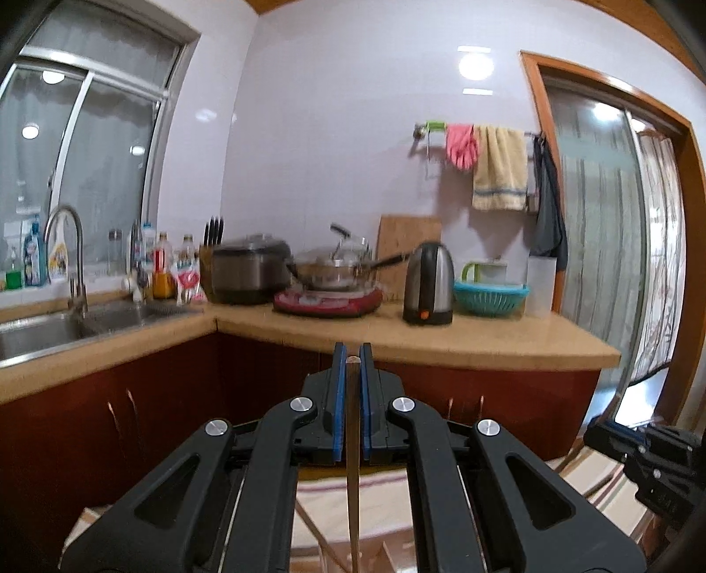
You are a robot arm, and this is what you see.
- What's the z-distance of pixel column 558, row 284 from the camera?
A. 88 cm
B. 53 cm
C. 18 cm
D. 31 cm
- A
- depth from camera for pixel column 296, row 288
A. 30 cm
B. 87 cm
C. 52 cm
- B
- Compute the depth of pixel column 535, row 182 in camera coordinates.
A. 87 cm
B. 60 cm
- A
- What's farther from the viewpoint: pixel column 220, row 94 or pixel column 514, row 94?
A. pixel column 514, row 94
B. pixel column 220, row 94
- B
